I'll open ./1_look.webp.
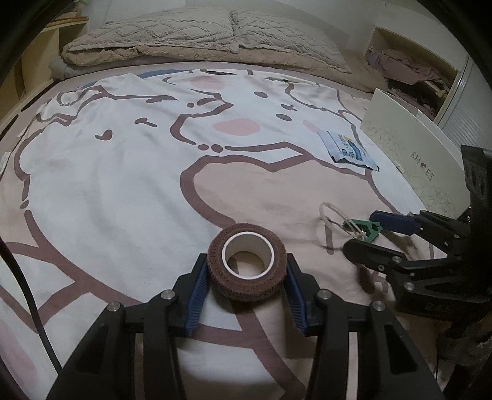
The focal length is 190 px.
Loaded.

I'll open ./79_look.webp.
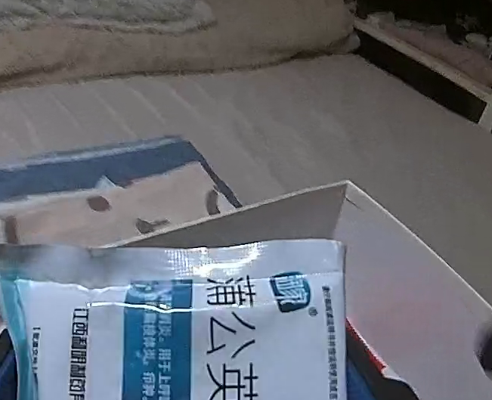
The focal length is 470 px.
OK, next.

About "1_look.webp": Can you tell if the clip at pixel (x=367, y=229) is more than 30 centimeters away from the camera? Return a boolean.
false
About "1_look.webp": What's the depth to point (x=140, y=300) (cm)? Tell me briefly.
Approximately 9.0 centimeters.
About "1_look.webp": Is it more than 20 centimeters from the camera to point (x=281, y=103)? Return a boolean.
true
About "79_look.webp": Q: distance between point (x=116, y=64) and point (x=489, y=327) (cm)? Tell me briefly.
It comes to 69.0 centimeters.
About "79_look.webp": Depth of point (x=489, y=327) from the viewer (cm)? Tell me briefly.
Point (x=489, y=327) sits about 28.4 centimeters away.
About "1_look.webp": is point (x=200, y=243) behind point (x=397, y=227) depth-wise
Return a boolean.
false
